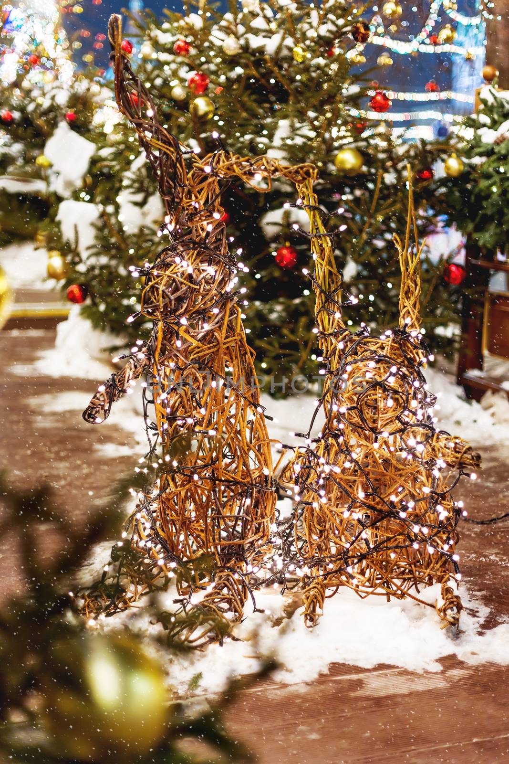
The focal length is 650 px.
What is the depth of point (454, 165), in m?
3.953
